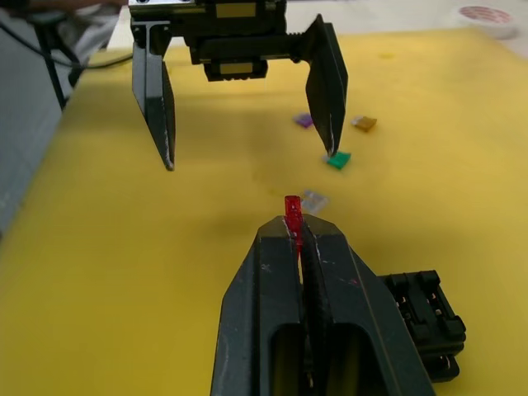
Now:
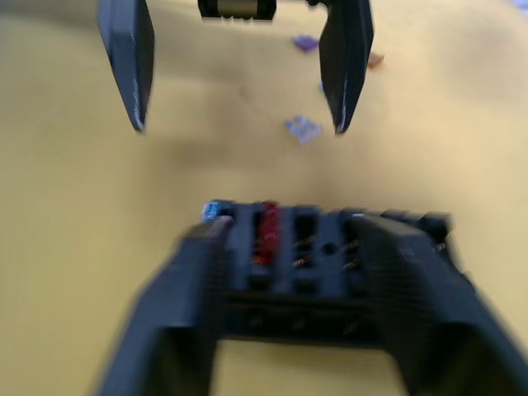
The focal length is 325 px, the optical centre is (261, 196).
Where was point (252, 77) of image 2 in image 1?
[263, 160]
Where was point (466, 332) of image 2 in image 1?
on the gripper
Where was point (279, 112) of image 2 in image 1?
[290, 189]
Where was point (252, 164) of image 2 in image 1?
hidden
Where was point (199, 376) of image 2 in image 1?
on the gripper
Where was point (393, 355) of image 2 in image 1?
on the gripper
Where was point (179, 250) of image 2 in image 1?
on the gripper
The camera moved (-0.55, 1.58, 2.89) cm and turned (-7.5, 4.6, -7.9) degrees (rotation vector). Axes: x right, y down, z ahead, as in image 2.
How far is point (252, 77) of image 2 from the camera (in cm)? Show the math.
Match in image 1: (263, 160)
Lens distortion: small
With the camera's turn undone = (263, 160) rotated by (7.5, -4.6, 7.9) degrees = (245, 115)
Shift in y = 115 - 77 = 38 px
Pixels from centre = 115 - 196 = -81 px
Depth = (focal length * move down - pixels from centre * move ahead) / shift = (325 * 1.58 - (-81) * 2.89) / 38 = (513.5 - (-234.09)) / 38 = 747.59 / 38 = 19.7 cm
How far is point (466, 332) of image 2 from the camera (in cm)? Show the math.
Match in image 1: it moves with the camera, so can't triangulate
Depth by eye: about 5.6 cm
